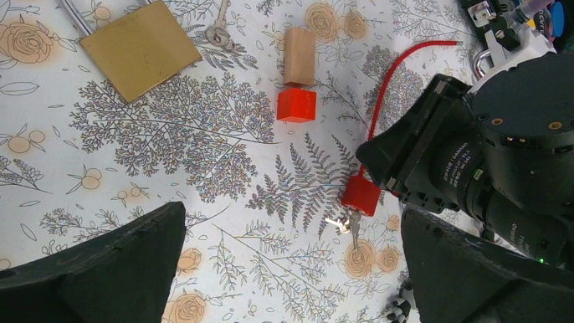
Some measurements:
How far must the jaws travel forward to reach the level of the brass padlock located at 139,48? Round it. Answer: 14 cm
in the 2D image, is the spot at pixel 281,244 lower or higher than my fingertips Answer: lower
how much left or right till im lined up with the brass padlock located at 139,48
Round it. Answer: 11 cm left
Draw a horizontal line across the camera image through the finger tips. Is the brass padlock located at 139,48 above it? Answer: yes
